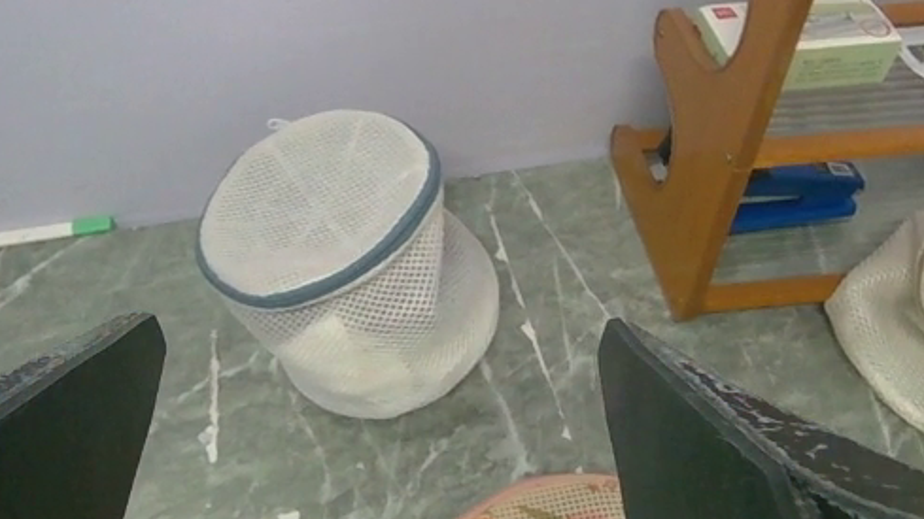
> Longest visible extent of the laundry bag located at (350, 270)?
About 20.6 cm
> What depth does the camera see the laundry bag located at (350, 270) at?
About 44.4 cm
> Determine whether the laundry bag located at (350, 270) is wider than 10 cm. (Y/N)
Y
